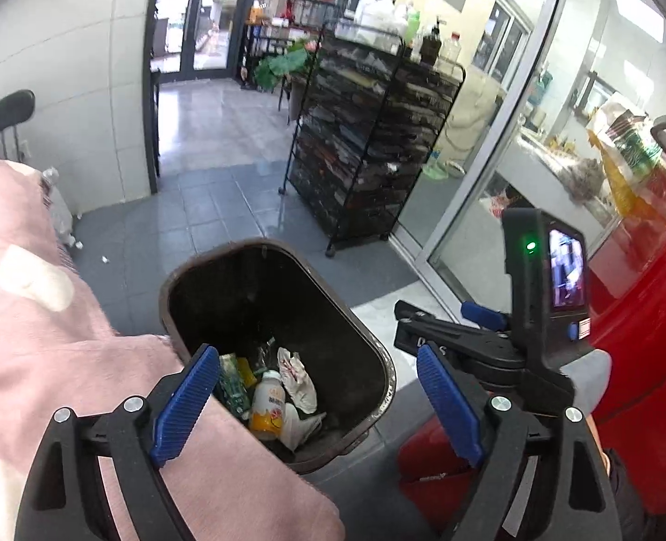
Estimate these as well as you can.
Locate the rounded brown bin and estimate the distance from the camera (inches). It may not be in the frame, in which case answer "NOT_FOUND".
x=379, y=353, 13.5 inches
